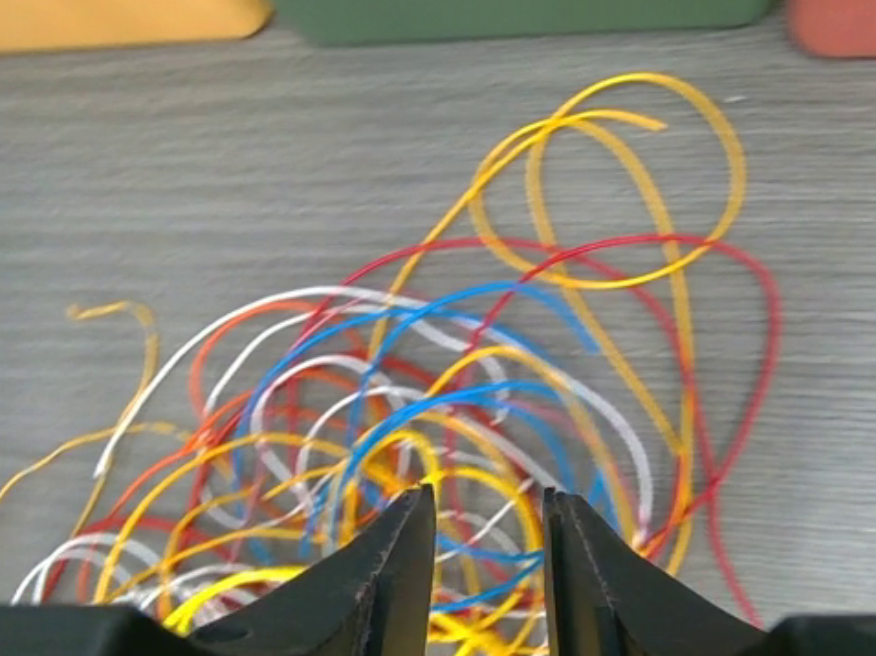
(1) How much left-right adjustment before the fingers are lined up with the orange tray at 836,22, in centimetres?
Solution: 10.2 centimetres to the right
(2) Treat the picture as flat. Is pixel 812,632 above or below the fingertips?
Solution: below
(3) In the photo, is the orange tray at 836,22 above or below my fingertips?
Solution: above
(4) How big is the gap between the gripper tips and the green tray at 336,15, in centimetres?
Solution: 19.8 centimetres
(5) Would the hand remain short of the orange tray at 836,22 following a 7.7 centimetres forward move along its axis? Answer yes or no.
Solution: yes
